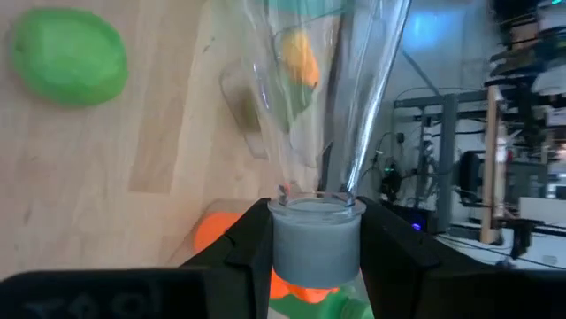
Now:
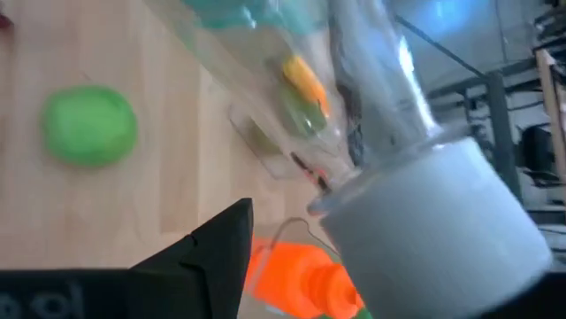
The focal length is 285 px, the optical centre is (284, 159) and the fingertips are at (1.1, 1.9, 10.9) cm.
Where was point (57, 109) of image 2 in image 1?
[39, 28]
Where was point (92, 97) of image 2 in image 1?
[83, 24]
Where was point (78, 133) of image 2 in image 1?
[60, 63]
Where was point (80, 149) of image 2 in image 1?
[59, 82]
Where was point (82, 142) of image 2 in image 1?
[63, 74]
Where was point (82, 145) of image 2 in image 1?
[62, 78]
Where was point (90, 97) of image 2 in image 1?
[81, 24]
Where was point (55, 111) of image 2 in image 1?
[37, 30]
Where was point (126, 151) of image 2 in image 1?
[111, 96]
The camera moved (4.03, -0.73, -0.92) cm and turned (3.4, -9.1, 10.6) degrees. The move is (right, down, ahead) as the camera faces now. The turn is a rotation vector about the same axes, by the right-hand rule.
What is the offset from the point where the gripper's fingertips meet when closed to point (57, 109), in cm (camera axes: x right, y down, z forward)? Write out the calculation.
Match in image 1: (39, 28)
Lens distortion: small
Without the rotation = (39, 28) rotated by (-3.4, 9.1, -10.6) degrees = (97, 98)
Parallax in x = 97 − 57 = 40 px
Pixels from centre = 97 − 284 = -187 px
Depth = (focal length × move right − pixels from centre × move ahead) ÷ parallax = (285 × 4.03 − (-187) × (-0.92)) ÷ 40 = (1148.55 − 172.04) ÷ 40 = 976.51 ÷ 40 = 24.4 cm
Right of the camera ≈ -19.7 cm
Down from the camera ≈ -4.3 cm
Offset = (right, down, depth) − fingertips = (-19.7, -4.3, 24.4) − (1.1, 1.9, 10.9) = (-20.8, -6.2, 13.5) cm
Would the fingertips close on that exact spot? no
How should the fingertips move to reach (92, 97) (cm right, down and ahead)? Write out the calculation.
Match in image 1: (83, 24)
Lens distortion: small
Without the rotation = (83, 24) rotated by (-3.4, 9.1, -10.6) degrees = (131, 86)
Parallax in x = 131 − 92 = 39 px
Pixels from centre = 131 − 284 = -153 px
Depth = (focal length × move right − pixels from centre × move ahead) ÷ parallax = (285 × 4.03 − (-153) × (-0.92)) ÷ 39 = (1148.55 − 140.76) ÷ 39 = 1007.79 ÷ 39 = 25.8 cm
Right of the camera ≈ -17.5 cm
Down from the camera ≈ -5.7 cm
Offset = (right, down, depth) − fingertips = (-17.5, -5.7, 25.8) − (1.1, 1.9, 10.9) = (-18.6, -7.6, 14.9) cm
Would the fingertips close on that exact spot? no
